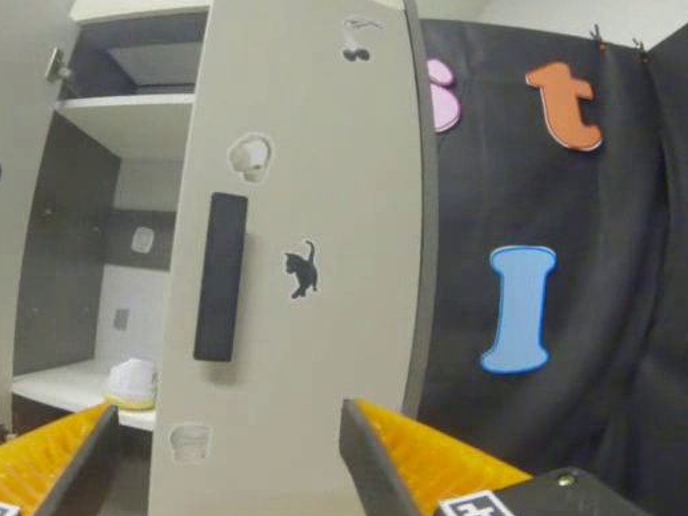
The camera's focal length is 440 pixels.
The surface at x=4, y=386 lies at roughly 40 cm from the camera.
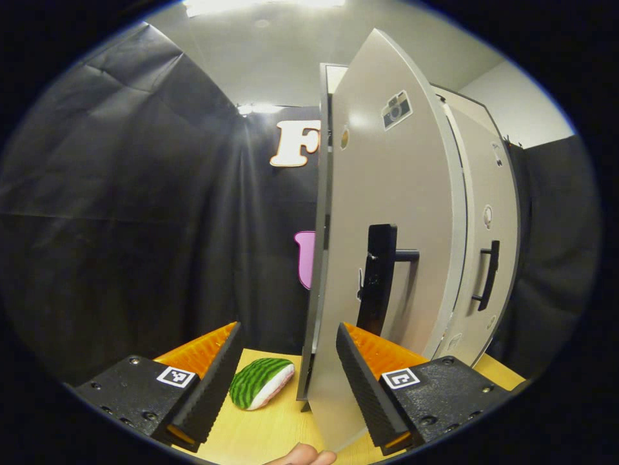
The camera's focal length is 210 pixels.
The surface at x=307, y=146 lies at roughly 85 cm from the camera.
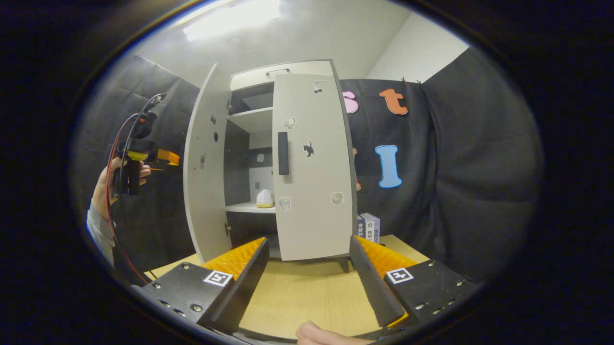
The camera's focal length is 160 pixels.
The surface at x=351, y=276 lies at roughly 46 cm from the camera.
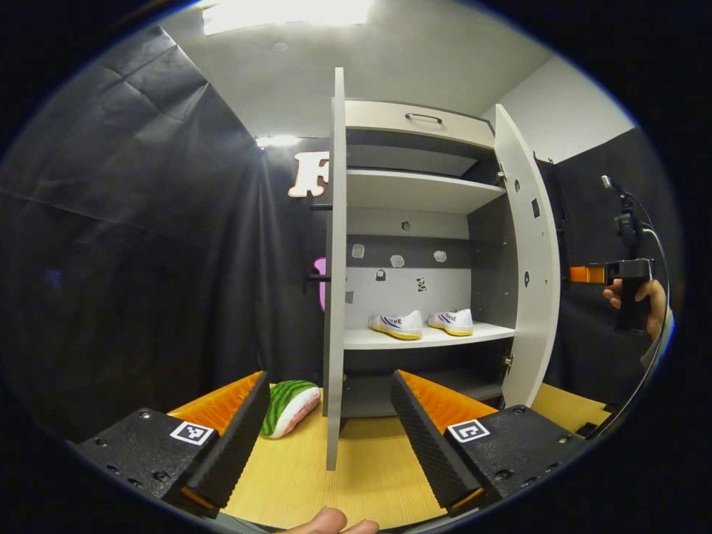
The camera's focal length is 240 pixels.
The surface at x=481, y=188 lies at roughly 59 cm from the camera.
